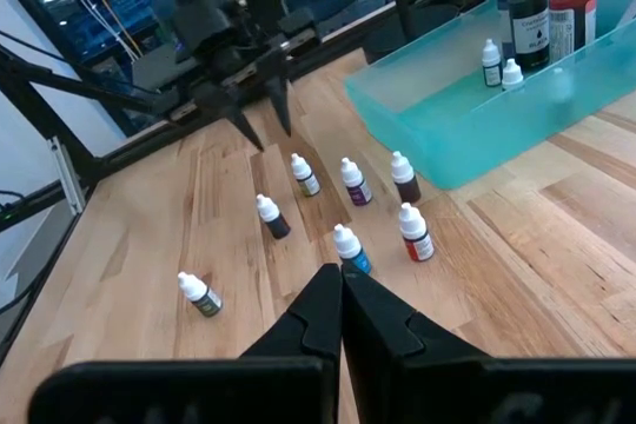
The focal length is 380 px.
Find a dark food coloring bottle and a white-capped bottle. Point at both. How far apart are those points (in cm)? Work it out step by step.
Dark food coloring bottle: at (270, 213), depth ≈ 36.2 cm
White-capped bottle: at (302, 170), depth ≈ 39.3 cm
Difference across the image ≈ 5.4 cm
Depth difference = 39.3 − 36.2 = 3.1 cm
Total distance = √(difference across the image² + depth difference²) = √(5.4² + 3.1²) = 6.2 cm
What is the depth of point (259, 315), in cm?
31.3
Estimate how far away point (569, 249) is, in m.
0.245
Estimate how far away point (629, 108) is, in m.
0.313
